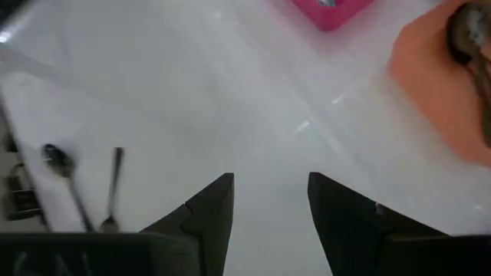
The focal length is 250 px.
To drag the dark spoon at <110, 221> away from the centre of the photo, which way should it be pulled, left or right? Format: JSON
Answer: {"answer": "left"}
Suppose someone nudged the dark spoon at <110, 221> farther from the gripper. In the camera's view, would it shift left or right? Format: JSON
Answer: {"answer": "left"}
